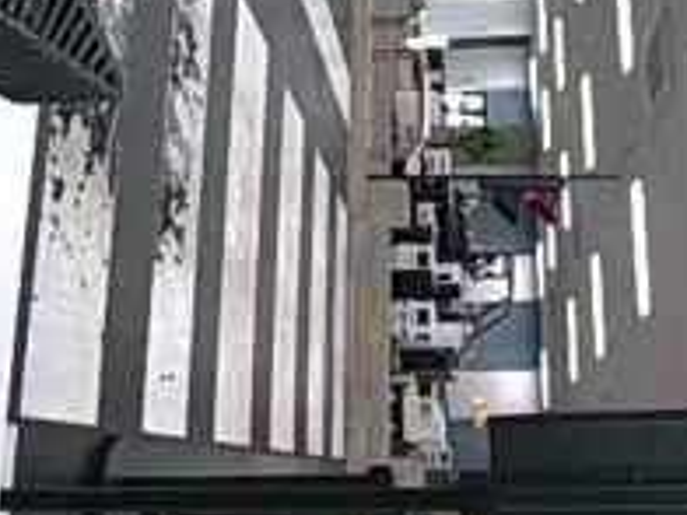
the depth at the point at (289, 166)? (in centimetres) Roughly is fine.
That's 474 cm.

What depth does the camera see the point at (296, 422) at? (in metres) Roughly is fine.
Roughly 4.79 m from the viewpoint.

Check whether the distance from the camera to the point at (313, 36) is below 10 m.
Yes.

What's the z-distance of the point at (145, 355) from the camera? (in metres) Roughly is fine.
2.67 m or so.

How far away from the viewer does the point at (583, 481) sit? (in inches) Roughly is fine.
Roughly 62 in.

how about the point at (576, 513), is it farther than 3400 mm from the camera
No.

